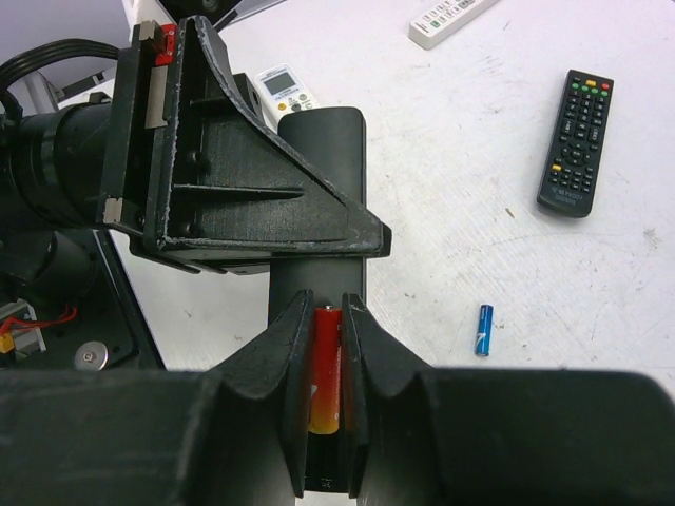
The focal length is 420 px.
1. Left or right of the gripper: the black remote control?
Right
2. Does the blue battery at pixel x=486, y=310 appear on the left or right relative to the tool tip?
Right
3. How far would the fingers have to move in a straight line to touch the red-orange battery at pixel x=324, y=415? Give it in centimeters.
4 centimeters
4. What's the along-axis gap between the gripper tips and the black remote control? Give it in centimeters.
24 centimeters
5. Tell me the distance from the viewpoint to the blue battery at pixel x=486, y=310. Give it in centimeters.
36 centimeters
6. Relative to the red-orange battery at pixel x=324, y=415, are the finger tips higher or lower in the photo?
Higher
